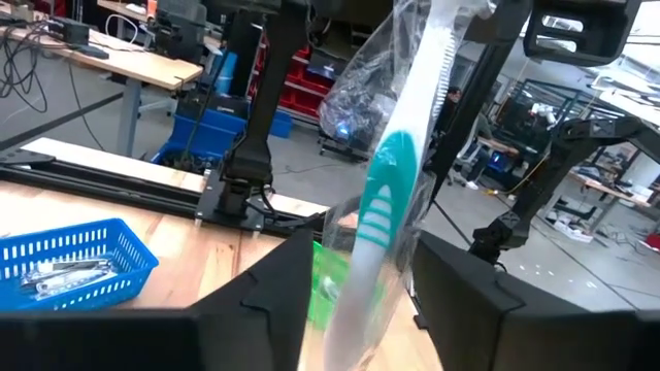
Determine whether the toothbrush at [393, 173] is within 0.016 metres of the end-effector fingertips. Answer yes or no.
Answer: no
